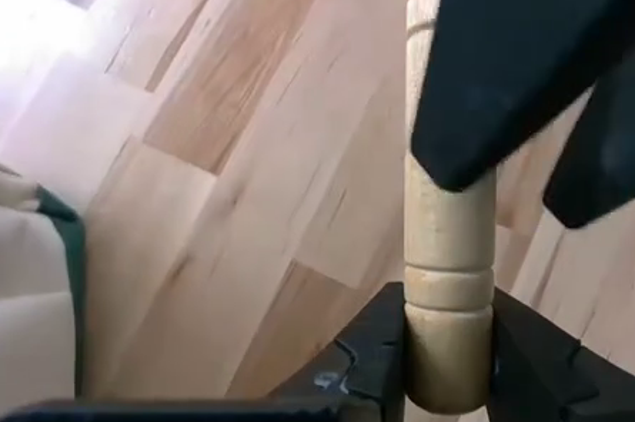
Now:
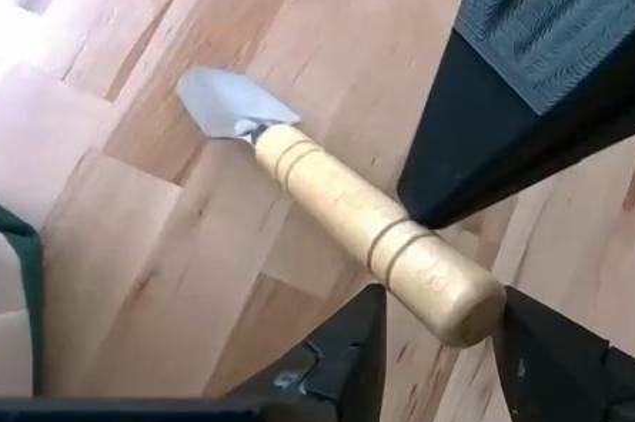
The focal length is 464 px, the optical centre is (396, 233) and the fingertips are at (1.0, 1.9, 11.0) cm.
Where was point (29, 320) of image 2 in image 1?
[72, 301]
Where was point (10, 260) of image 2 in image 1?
[56, 243]
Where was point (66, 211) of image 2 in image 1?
[108, 198]
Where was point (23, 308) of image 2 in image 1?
[67, 290]
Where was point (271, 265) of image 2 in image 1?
[303, 253]
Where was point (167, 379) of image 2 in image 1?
[202, 362]
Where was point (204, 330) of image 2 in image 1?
[237, 315]
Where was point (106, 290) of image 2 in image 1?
[144, 273]
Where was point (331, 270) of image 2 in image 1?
[362, 258]
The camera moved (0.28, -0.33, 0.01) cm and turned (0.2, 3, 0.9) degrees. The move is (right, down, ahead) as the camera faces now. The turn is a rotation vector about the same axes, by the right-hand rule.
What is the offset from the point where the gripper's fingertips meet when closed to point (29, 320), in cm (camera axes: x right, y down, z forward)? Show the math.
In image 1: (72, 301)
Lens distortion: small
Without the rotation = (72, 301) rotated by (-0.2, -3, -0.9) degrees = (35, 311)
Shift in y = 311 − 320 = -9 px, too small to triangulate
Estimated depth ≈ 16.4 cm
Right of the camera ≈ -13.2 cm
Down from the camera ≈ 3.1 cm
From the fingertips = (right, down, depth) − fingertips = (-13.2, 3.1, 16.4) − (1.0, 1.9, 11.0) = (-14.2, 1.2, 5.4) cm
Between the fingers? no
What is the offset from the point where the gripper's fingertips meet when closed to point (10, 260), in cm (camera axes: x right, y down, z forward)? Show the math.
In image 1: (56, 243)
Lens distortion: small
Without the rotation = (56, 243) rotated by (-0.2, -3, -0.9) degrees = (17, 251)
Shift in y = 251 − 260 = -9 px, too small to triangulate
Estimated depth ≈ 16.4 cm
Right of the camera ≈ -13.9 cm
Down from the camera ≈ 1.0 cm
From the fingertips = (right, down, depth) − fingertips = (-13.9, 1.0, 16.4) − (1.0, 1.9, 11.0) = (-14.9, -0.9, 5.4) cm
Between the fingers? no
